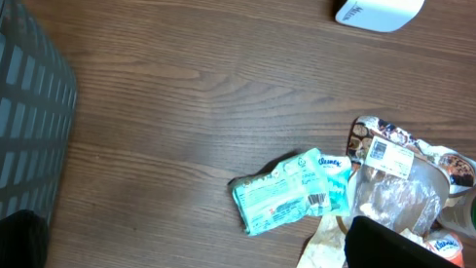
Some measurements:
* **Wrist image vertical direction from the tool axis for the white barcode scanner:** Up
* **lateral correction for the white barcode scanner:** Right
* **required lateral move for the small bottle:** Right
